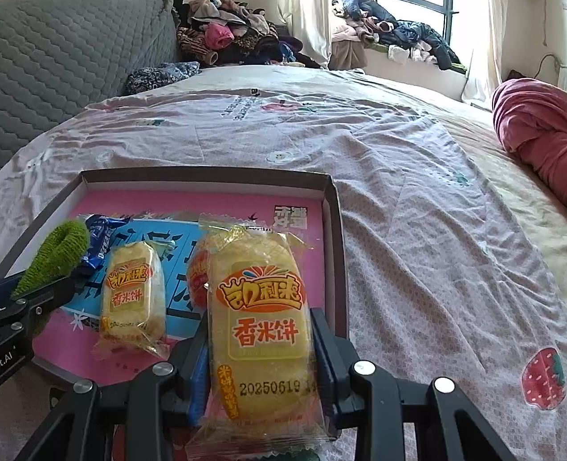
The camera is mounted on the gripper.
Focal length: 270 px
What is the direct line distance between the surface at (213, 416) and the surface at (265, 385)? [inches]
1.0
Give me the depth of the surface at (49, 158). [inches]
14.8
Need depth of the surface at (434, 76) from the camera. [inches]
79.6
